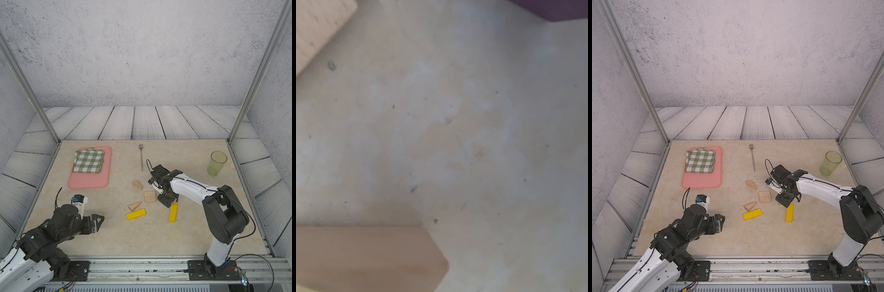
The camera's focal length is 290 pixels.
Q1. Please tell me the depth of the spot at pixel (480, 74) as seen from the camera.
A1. Roughly 12.4 centimetres

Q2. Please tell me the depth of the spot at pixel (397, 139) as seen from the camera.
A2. Roughly 11.7 centimetres

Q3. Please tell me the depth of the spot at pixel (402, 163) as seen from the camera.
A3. Roughly 12.2 centimetres

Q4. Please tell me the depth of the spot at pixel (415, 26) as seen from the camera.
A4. Roughly 10.6 centimetres

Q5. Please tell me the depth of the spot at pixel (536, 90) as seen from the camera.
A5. Roughly 13.9 centimetres

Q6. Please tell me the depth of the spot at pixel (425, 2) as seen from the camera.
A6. Roughly 10.5 centimetres

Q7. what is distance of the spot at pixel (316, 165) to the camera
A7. Roughly 10.5 centimetres

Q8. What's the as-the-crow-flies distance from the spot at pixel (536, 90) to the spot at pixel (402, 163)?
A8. Roughly 6.7 centimetres

